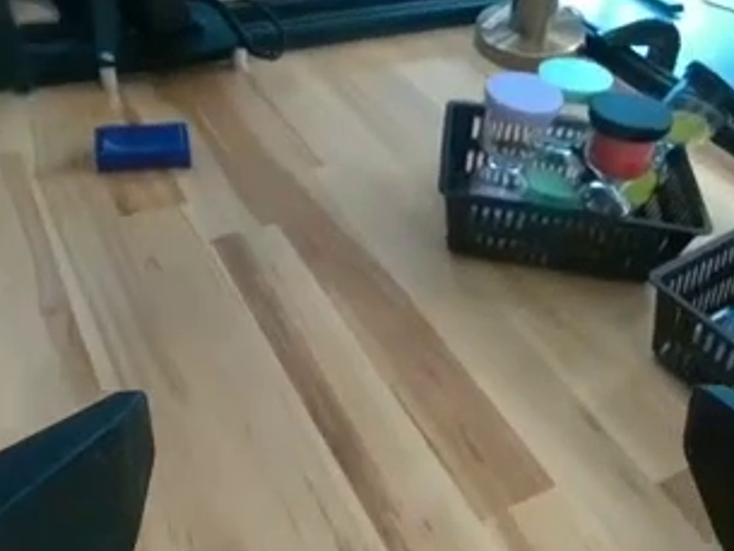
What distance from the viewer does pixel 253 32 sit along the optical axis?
0.656 meters

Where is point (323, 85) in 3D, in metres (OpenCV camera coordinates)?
(-0.035, -0.154, 0.632)

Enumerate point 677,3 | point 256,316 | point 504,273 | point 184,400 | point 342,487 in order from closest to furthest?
point 342,487 → point 184,400 → point 256,316 → point 504,273 → point 677,3

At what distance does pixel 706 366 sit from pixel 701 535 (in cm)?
9.0

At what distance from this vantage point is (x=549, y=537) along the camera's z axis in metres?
0.342

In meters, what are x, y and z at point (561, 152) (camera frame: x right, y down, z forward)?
(0.113, -0.071, 0.454)

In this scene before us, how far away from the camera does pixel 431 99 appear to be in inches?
24.87

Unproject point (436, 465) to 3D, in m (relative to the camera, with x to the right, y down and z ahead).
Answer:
(0.033, 0.089, 0.366)

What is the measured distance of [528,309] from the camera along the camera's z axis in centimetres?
45.3

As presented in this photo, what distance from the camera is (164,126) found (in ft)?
1.743

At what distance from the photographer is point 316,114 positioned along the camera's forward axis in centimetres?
59.9

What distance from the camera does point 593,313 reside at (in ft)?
1.498

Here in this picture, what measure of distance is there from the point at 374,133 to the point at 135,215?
0.193m

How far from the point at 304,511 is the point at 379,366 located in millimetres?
94

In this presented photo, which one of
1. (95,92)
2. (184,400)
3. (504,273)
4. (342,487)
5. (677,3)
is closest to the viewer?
(342,487)

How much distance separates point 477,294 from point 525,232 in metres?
0.046

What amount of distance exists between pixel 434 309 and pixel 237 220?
5.48 inches

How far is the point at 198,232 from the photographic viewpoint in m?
0.478

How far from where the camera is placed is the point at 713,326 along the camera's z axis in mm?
383

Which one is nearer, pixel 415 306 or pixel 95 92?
pixel 415 306

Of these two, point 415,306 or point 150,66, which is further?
point 150,66

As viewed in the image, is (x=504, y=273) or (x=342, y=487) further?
(x=504, y=273)

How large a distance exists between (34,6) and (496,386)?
1.747 feet
